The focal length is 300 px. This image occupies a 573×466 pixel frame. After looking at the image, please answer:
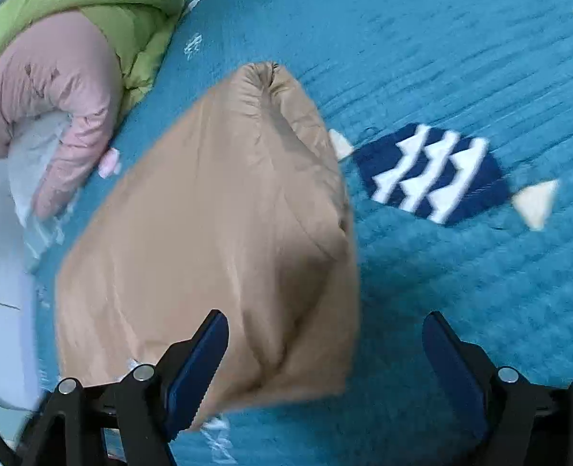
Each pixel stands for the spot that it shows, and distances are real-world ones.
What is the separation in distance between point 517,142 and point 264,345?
0.196 metres

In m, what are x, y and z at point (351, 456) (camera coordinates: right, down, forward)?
(0.037, 0.143, 0.145)

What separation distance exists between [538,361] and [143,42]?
75.4 cm

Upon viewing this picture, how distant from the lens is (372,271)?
6.74 inches

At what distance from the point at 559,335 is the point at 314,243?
0.147m

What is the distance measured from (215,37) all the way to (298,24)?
18.8cm

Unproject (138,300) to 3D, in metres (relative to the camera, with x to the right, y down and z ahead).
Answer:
(-0.129, 0.057, 0.228)

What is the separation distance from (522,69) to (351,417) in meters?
0.268

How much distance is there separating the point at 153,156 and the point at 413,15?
28.0 centimetres

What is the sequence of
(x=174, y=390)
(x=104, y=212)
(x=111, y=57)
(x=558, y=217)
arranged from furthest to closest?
(x=111, y=57) > (x=104, y=212) > (x=558, y=217) > (x=174, y=390)

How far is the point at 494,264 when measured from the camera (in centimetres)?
13.0

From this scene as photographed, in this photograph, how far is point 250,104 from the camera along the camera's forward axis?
18.6cm

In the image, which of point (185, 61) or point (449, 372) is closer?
point (449, 372)

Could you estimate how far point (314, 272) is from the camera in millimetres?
157

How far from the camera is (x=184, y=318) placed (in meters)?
0.192

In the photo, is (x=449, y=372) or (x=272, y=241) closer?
(x=449, y=372)

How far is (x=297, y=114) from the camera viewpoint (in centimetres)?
21.2

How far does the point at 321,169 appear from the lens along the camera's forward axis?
165 millimetres

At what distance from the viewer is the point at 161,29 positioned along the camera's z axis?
1.722 ft

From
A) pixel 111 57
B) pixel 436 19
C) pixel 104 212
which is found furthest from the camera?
pixel 111 57

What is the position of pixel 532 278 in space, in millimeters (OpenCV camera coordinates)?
(130, 25, 115)

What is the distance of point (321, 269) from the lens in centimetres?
15.7

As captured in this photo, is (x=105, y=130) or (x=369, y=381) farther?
(x=105, y=130)
